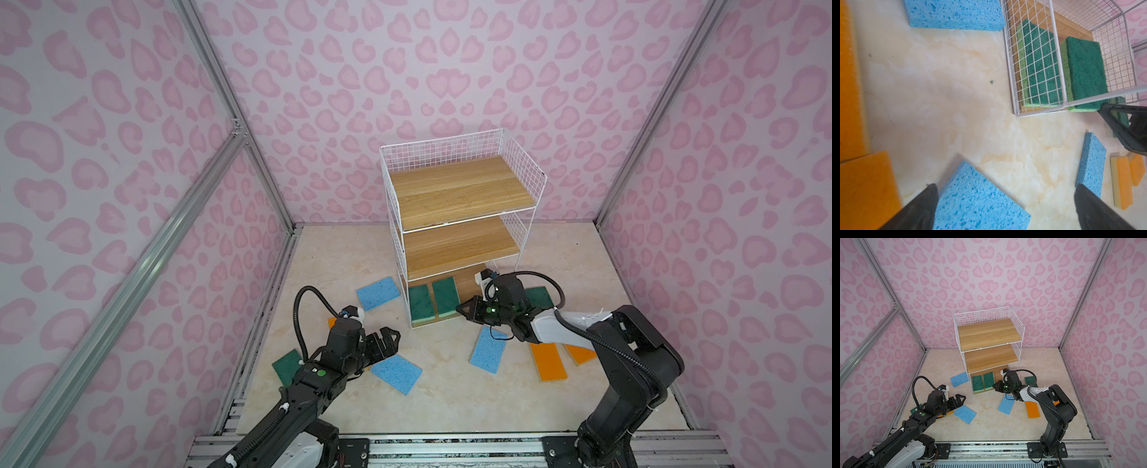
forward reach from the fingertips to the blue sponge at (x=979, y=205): 3.1 cm
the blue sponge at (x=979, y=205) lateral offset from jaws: 2.7 cm left
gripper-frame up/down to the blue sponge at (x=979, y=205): 6.4 cm down
